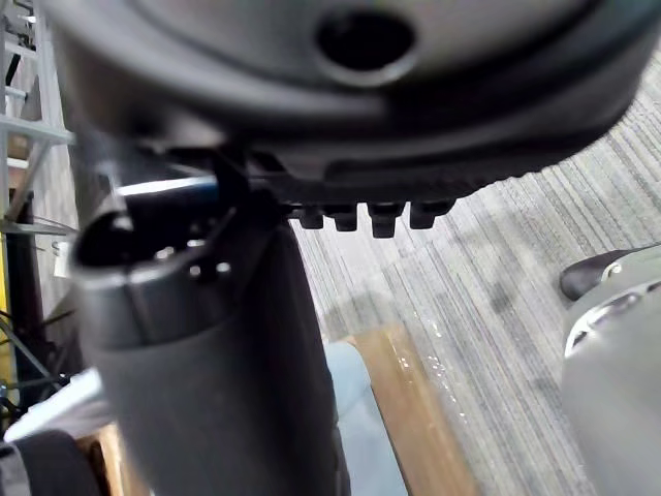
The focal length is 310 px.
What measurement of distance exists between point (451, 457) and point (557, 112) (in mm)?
741

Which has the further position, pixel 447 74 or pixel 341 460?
pixel 341 460

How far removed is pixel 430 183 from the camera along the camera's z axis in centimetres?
6.4

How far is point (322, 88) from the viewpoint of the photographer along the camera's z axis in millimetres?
47

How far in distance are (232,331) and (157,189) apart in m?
0.03

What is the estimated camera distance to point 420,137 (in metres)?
0.05

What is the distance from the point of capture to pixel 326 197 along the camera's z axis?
70mm

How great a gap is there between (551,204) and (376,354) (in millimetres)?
393

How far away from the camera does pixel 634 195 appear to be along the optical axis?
0.47 meters

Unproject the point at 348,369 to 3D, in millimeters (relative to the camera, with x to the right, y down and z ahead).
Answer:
(18, 182, 491)

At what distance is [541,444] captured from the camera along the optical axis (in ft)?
1.83

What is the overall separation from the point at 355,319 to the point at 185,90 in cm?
71.4

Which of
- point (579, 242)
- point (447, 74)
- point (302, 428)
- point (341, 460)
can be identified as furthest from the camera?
point (579, 242)

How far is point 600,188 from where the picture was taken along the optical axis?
1.600 feet

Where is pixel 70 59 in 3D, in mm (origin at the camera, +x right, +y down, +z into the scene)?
(-40, -30, 46)

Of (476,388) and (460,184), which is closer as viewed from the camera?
(460,184)

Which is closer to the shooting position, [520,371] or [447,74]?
[447,74]

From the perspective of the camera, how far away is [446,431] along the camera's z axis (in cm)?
63.6

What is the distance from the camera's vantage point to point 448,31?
4.4 cm

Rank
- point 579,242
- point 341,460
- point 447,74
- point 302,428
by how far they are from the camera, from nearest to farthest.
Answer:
point 447,74 < point 302,428 < point 341,460 < point 579,242

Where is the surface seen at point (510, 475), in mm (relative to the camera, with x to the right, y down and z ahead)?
(329, 422, 590)

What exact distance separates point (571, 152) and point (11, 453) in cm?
36.4
